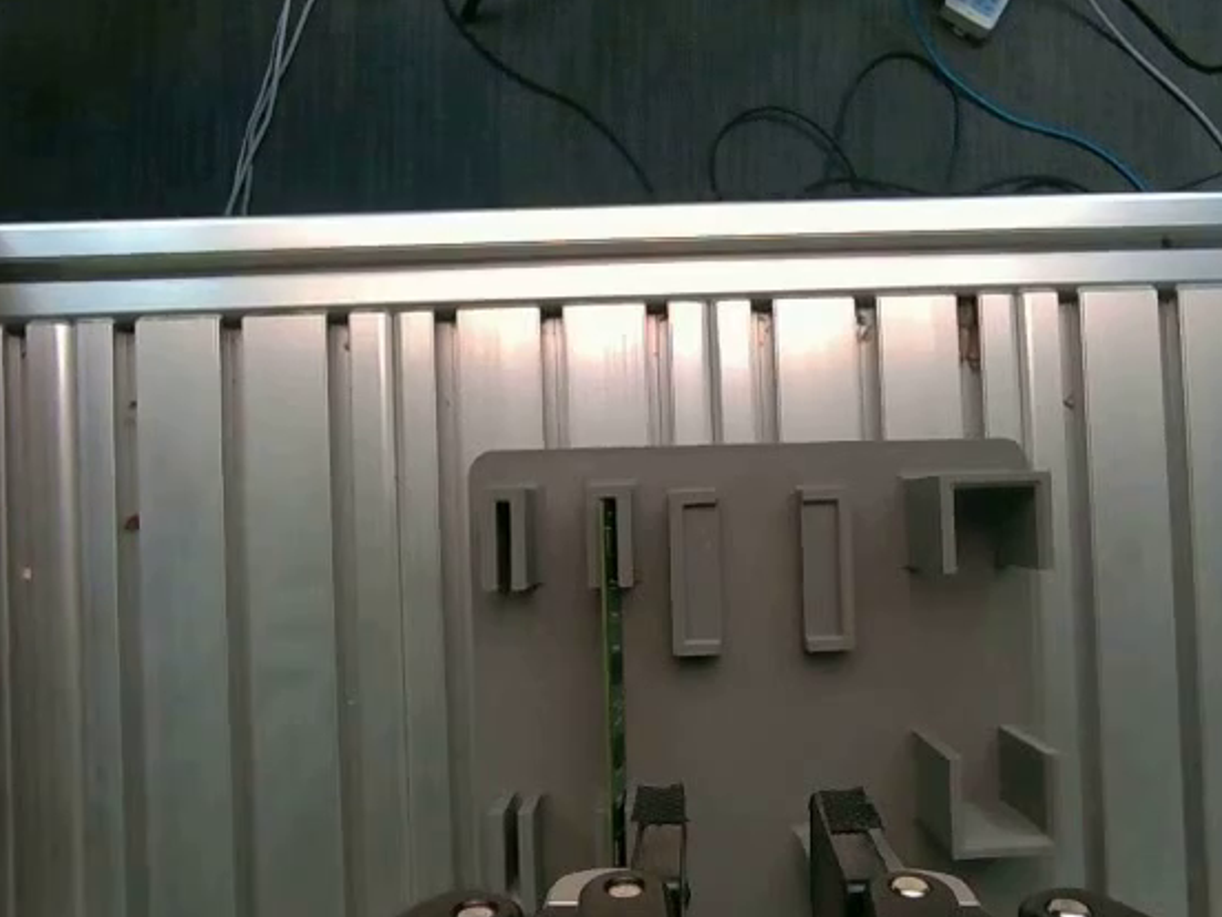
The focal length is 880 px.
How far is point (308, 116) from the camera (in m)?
1.160
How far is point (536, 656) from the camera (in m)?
0.319
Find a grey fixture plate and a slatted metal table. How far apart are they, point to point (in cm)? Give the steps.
Grey fixture plate: at (875, 723), depth ≈ 32.2 cm
Slatted metal table: at (211, 608), depth ≈ 32.2 cm
Difference in the image plane ≈ 24.8 cm
Depth difference = 32.2 − 32.2 = 0.0 cm
Straight-line distance = √(difference in the image plane² + depth difference²) = √(24.8² + 0.0²) = 24.8 cm
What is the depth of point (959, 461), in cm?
32.6
